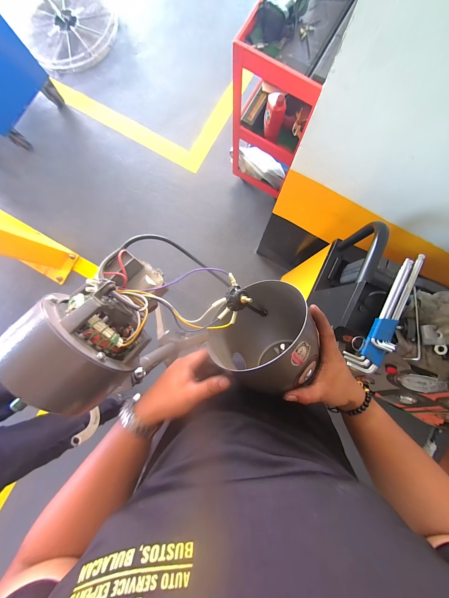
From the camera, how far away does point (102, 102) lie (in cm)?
142.4

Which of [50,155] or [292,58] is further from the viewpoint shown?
[50,155]

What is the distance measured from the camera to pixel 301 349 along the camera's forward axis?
0.837ft

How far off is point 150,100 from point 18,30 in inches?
39.89

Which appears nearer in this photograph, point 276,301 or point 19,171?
point 276,301

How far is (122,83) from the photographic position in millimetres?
1431

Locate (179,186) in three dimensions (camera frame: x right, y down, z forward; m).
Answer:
(-0.301, -0.745, 1.446)

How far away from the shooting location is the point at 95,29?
4.604 feet

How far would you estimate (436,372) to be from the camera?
1.172 ft

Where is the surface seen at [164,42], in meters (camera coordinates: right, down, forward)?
(-0.402, -1.708, 1.474)

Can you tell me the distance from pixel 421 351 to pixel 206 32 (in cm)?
226.9

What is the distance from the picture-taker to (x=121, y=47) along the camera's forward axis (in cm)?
141.5

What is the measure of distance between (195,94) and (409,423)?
2551mm

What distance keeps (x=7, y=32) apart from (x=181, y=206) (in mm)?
1124

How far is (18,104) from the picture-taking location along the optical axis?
132.3 centimetres

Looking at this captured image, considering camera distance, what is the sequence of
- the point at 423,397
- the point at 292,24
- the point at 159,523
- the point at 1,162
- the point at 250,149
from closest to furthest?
the point at 159,523
the point at 423,397
the point at 292,24
the point at 250,149
the point at 1,162

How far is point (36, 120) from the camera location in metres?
1.390

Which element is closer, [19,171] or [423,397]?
[423,397]

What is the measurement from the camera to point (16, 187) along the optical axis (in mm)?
1419

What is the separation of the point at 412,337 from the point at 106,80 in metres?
2.112

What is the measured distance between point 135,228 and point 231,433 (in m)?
1.486

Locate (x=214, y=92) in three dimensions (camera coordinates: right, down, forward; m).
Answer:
(-0.068, -1.409, 1.500)

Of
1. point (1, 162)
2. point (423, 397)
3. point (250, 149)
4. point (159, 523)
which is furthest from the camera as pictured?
point (1, 162)
